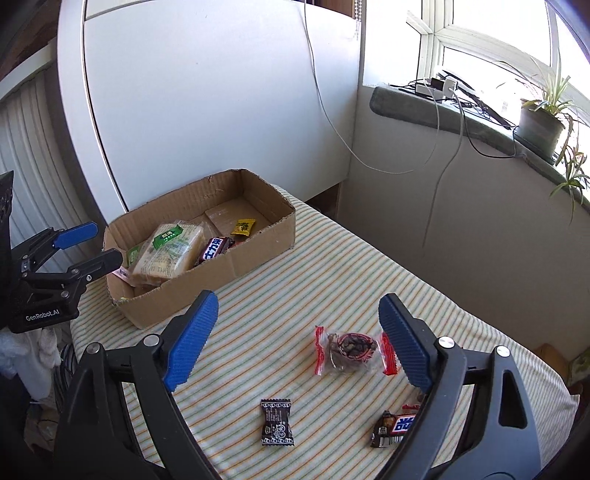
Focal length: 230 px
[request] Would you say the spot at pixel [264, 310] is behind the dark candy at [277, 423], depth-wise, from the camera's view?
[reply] Yes
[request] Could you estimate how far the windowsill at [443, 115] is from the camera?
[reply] It's 39.9cm away.
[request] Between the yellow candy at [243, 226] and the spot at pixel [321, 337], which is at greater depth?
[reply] My answer is the yellow candy at [243, 226].
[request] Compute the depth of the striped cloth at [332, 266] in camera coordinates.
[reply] 30.1cm.
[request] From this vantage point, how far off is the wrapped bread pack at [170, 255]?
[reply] That's 25.1cm.
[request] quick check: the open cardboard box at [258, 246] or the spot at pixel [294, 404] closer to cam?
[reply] The spot at pixel [294, 404] is closest.
